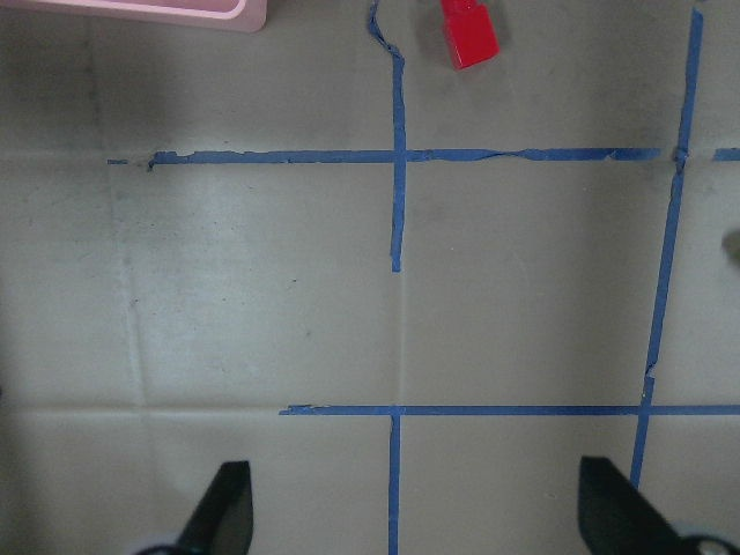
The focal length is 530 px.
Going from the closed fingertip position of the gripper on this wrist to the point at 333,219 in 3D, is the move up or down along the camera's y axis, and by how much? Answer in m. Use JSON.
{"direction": "up", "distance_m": 0.108}

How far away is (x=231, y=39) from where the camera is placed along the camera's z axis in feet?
1.43

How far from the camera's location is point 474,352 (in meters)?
0.50

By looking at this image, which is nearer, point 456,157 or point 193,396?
point 456,157

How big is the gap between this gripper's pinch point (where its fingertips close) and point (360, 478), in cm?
40.8

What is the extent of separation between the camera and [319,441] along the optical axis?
529 mm

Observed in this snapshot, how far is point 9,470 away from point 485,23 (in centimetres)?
61.6

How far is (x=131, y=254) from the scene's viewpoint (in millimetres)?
482

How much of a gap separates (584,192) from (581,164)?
0.079 ft

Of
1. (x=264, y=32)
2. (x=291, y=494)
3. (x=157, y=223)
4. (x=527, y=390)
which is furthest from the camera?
(x=291, y=494)

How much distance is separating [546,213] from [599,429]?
224 mm

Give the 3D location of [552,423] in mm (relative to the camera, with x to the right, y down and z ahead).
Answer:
(171, 146, 521)

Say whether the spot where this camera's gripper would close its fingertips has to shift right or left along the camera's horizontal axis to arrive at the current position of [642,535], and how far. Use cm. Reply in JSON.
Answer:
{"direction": "right", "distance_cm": 4.5}

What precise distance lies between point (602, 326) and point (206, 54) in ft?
1.38

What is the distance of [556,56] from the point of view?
435 mm

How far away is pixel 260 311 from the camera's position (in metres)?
0.49

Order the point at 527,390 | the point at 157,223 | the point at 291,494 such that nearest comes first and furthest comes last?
the point at 157,223 < the point at 527,390 < the point at 291,494

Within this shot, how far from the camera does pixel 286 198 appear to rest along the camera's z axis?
0.47m

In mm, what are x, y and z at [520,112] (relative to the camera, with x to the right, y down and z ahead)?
(120, -135, 447)

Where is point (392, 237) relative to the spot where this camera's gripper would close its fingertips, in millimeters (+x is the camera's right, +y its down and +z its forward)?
(3, -92, 316)

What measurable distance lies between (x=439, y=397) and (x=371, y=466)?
0.333ft

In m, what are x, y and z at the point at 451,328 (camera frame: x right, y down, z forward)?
(0.069, 0.051, 0.497)

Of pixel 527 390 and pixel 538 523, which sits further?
pixel 538 523

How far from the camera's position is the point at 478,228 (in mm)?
473

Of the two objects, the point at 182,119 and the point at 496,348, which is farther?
the point at 496,348

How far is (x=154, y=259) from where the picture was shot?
1.585 ft

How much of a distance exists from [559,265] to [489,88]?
0.546ft
